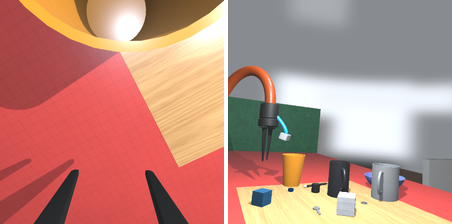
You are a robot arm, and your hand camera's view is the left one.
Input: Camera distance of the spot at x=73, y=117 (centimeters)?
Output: Roughly 16.7 cm from the viewpoint.
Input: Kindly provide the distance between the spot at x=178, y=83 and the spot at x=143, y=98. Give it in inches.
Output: Roughly 1.5 in.
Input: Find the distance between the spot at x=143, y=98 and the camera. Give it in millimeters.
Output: Close to 162 mm.
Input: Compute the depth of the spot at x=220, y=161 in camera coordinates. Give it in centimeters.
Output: 18.4 cm or so.
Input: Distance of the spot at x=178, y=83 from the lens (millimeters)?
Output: The spot at x=178, y=83 sits about 157 mm away.
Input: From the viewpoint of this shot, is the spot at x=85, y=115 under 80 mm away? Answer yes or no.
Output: no
